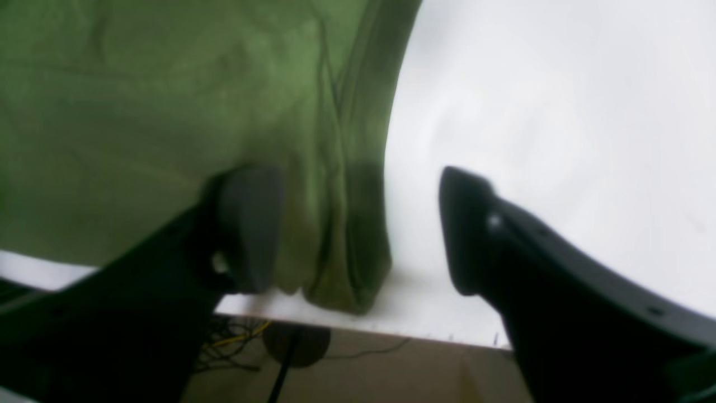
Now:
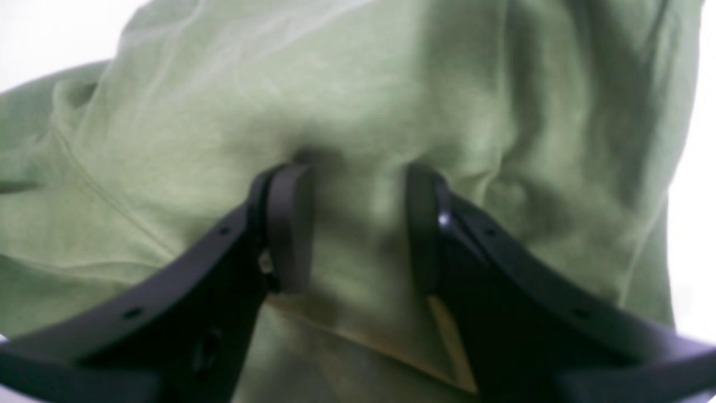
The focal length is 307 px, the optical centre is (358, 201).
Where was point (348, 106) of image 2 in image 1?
out of view
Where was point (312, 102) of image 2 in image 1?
out of view
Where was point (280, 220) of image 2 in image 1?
moved
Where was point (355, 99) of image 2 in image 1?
out of view
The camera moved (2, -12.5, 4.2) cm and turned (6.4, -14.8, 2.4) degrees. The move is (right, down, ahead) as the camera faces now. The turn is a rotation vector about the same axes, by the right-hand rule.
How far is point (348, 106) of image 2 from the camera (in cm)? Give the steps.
Match in image 1: out of view, so can't triangulate
Estimated depth ~ 10.6 cm
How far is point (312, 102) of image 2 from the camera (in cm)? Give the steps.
Match in image 1: out of view, so can't triangulate
Estimated depth ~ 10.8 cm
